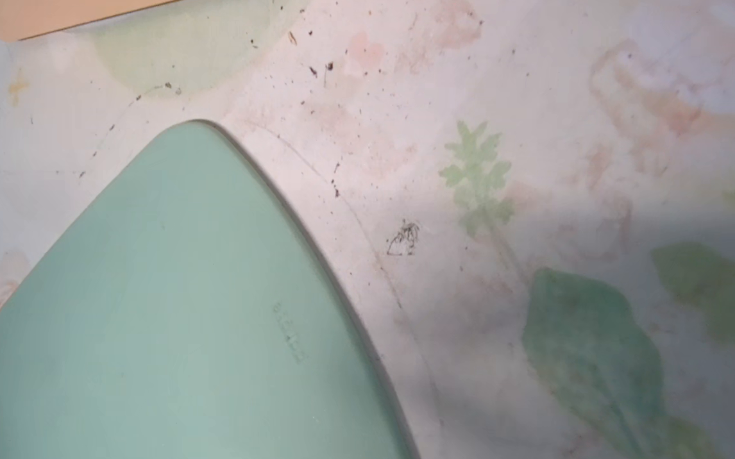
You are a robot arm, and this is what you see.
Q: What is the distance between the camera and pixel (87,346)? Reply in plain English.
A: The estimated depth of pixel (87,346) from the camera is 0.208 metres.
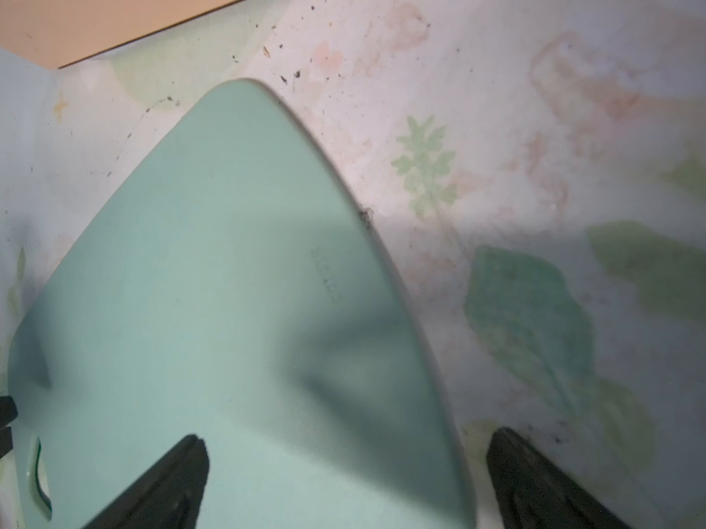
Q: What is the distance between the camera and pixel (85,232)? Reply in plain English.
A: The estimated depth of pixel (85,232) from the camera is 0.197 metres.
